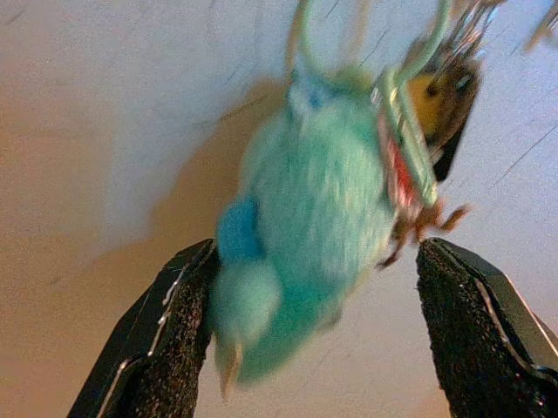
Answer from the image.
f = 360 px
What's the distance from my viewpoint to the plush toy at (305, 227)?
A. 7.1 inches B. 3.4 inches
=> B.
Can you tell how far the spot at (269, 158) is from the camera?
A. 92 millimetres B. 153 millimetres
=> A.
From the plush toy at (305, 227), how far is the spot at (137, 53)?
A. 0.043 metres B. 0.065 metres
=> B.
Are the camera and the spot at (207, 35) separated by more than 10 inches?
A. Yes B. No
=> B.
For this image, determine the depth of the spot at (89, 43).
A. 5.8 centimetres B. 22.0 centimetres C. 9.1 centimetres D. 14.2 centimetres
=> C.
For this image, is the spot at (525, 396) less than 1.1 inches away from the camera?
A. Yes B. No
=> B.
